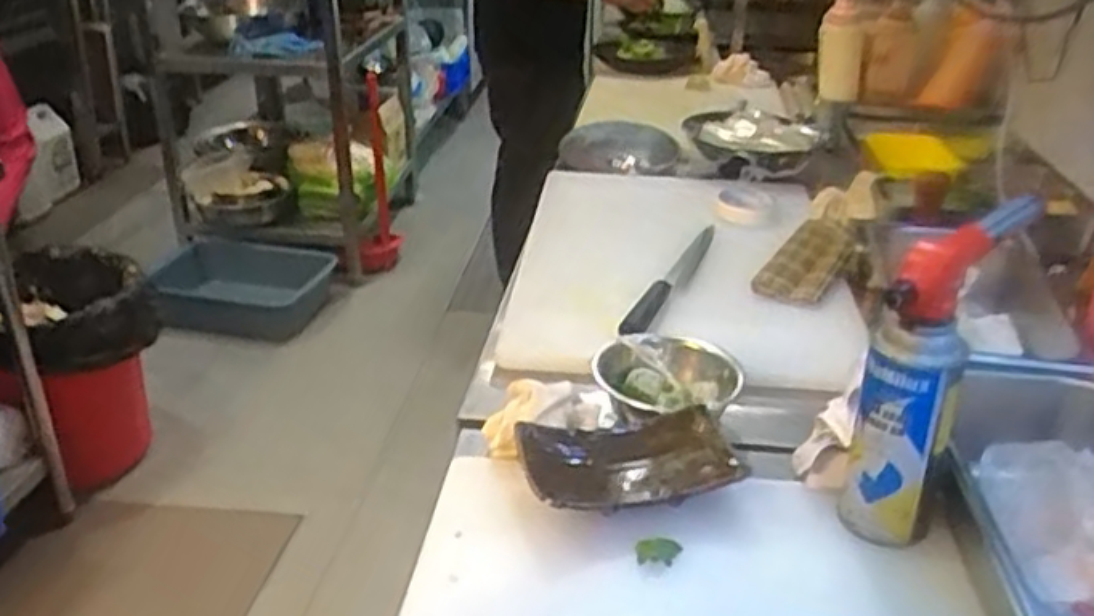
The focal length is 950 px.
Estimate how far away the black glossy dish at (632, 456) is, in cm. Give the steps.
Opposite edges: (523, 469), (732, 449)
Physical span ≈ 17.0 cm
Apparent span = √((732 − 523)² + (469 − 449)²) = 210 px
Depth = focal length × physical span / apparent span = 950 × 17.0 / 210 = 76.9 cm
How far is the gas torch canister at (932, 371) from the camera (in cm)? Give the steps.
Opposite edges: (1005, 202), (882, 545)
Physical span ≈ 27.2 cm
Apparent span = √((1005 − 882)² + (545 − 202)²) = 364 px
Depth = focal length × physical span / apparent span = 950 × 27.2 / 364 = 71.0 cm
